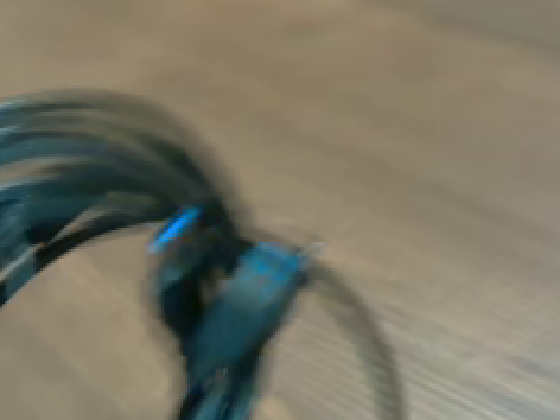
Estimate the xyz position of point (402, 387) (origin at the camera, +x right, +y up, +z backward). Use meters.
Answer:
(0.075, -0.112, -0.493)

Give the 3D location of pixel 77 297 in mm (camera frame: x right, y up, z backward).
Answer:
(-157, -68, -575)

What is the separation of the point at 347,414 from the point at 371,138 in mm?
239

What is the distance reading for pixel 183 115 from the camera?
27.24 inches

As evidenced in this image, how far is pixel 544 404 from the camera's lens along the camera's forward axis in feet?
1.55

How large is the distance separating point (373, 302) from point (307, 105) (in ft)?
0.68

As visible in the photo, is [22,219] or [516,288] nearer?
[22,219]

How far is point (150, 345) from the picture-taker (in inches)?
21.22

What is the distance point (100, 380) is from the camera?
526 millimetres

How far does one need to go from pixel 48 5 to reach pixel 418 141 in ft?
1.52

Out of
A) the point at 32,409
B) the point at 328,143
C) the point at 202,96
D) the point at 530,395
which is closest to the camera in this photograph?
the point at 530,395

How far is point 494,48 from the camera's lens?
2.232 feet

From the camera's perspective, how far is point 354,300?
54.0 centimetres

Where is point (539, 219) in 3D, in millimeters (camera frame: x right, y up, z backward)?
(177, -8, -561)

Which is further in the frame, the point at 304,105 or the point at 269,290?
the point at 304,105

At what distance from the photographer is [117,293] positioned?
0.57 meters

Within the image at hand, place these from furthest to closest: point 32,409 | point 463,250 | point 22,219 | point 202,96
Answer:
point 202,96
point 463,250
point 32,409
point 22,219

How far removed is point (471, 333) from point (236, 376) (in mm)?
342

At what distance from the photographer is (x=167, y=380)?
518mm

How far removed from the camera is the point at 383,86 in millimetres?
673

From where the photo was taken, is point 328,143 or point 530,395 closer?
point 530,395

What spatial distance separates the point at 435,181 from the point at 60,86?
37.9 centimetres

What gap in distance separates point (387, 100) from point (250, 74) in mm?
130
